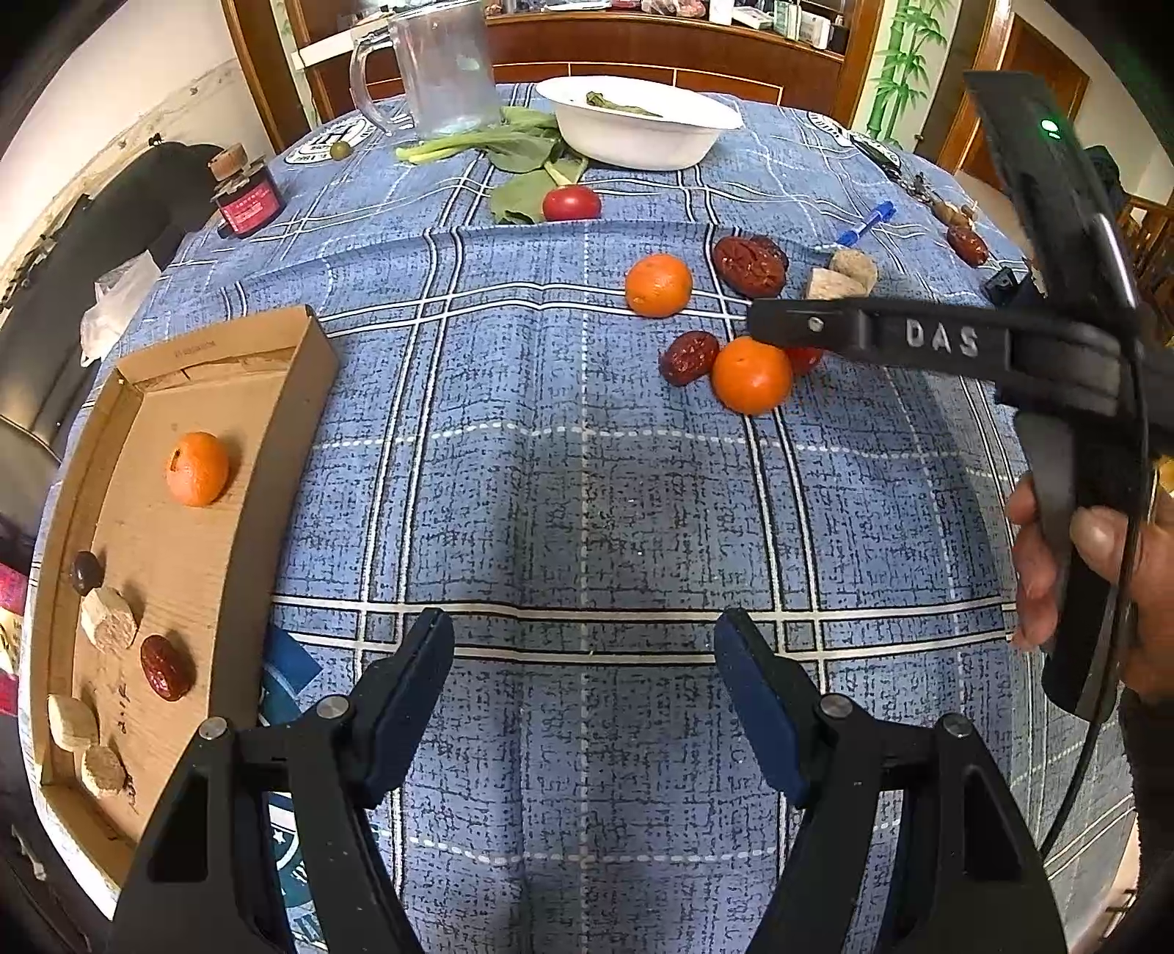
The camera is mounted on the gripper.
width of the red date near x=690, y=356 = 19 mm
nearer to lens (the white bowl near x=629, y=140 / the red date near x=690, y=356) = the red date
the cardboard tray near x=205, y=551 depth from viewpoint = 154 mm
